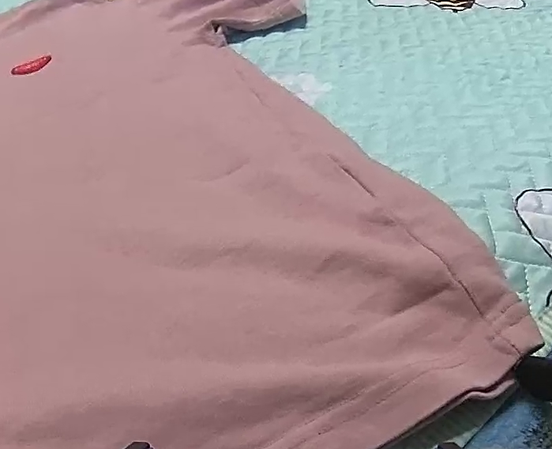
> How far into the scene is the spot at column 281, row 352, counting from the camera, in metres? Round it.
The spot at column 281, row 352 sits about 0.21 metres away.
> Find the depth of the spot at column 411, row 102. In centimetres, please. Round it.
Close to 37 centimetres.
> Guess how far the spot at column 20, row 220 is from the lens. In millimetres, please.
Somewhere near 296 millimetres.
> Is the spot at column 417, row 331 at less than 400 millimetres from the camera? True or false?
True
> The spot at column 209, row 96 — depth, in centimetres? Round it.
I'd estimate 37 centimetres.
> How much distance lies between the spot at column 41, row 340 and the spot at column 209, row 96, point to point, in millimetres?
Estimated: 201 millimetres.
